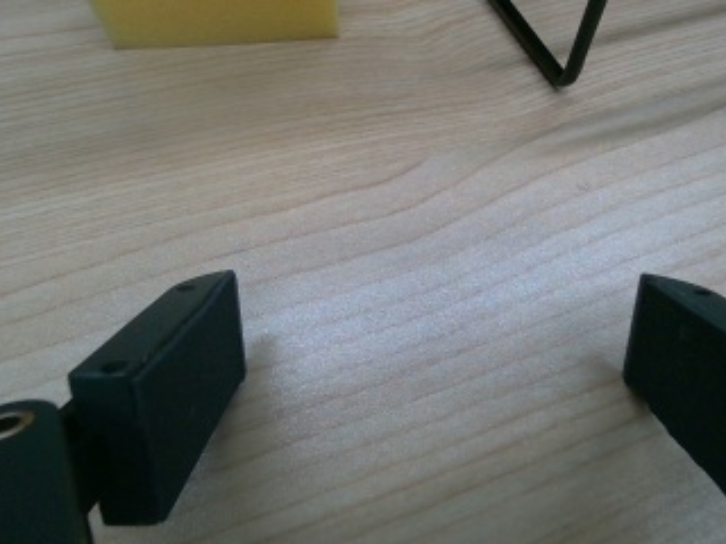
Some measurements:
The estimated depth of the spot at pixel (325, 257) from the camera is 11.3 cm.
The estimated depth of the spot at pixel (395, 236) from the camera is 11.5 cm.
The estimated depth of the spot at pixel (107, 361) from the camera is 6.2 cm.
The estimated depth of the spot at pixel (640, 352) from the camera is 8.4 cm.
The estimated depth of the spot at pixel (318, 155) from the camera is 12.8 cm.
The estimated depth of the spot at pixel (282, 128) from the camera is 13.3 cm.
